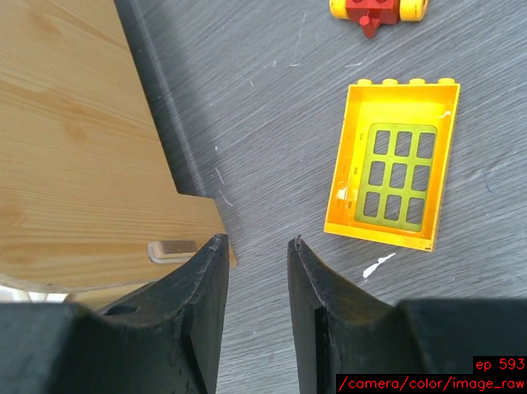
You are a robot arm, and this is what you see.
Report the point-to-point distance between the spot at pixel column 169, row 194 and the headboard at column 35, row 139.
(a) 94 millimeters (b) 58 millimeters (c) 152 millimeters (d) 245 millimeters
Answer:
a
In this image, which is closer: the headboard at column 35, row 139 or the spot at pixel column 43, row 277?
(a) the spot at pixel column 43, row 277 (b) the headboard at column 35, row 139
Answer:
a
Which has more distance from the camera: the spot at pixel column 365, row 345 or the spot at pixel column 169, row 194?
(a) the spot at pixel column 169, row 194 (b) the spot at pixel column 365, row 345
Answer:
a
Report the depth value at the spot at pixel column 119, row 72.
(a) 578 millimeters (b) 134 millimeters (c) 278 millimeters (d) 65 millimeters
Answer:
c
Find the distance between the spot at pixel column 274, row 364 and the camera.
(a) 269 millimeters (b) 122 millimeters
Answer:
a
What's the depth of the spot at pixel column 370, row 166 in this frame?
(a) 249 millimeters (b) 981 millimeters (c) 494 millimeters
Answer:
a
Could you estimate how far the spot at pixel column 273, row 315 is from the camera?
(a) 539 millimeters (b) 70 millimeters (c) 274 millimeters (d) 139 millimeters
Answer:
c
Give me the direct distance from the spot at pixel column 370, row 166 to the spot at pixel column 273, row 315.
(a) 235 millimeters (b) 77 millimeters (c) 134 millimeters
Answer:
c
